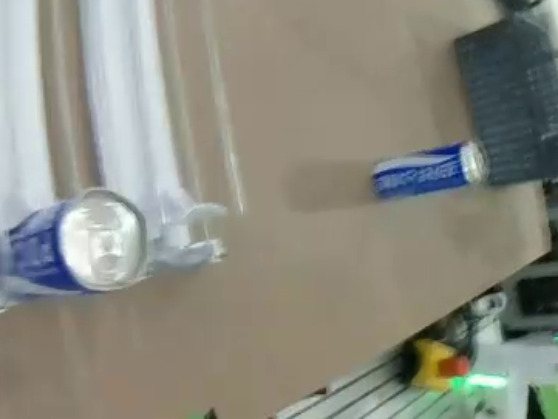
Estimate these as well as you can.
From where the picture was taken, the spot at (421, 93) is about 32.1 inches away.
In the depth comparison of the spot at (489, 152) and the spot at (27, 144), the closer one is the spot at (27, 144).
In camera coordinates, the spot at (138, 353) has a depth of 16.7 inches.
